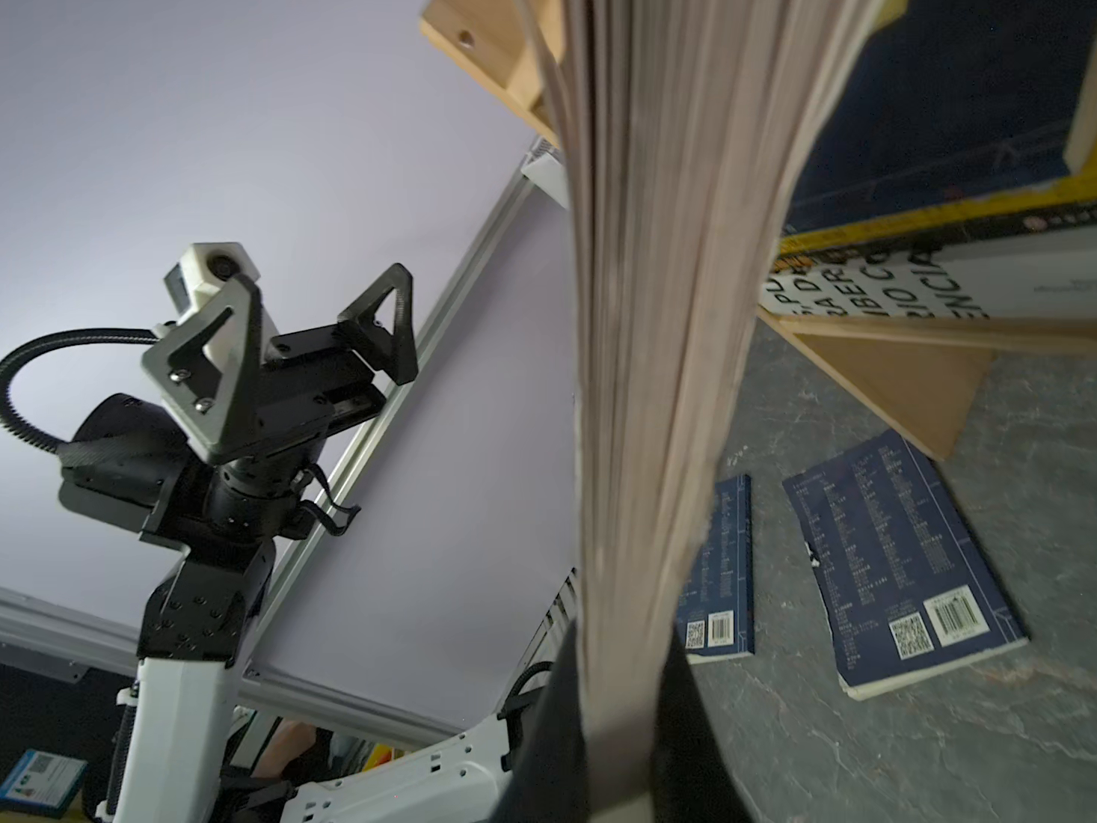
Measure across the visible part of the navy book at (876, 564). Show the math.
Physical size ≈ 12.7 cm
Edges: (818, 585), (969, 533)
Apparent size = sqrt((969 - 818)^2 + (585 - 533)^2) = 160 px
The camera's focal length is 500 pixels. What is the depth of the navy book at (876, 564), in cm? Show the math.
Depth = focal length * physical size / apparent size = 500 * 12.7 / 160 = 39.7 cm
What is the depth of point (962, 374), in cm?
42.9
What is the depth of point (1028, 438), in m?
0.384
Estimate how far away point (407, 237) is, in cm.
66.2
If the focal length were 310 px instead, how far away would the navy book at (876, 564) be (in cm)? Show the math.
Depth = focal length * physical size / apparent size = 310 * 12.7 / 160 = 24.6 cm
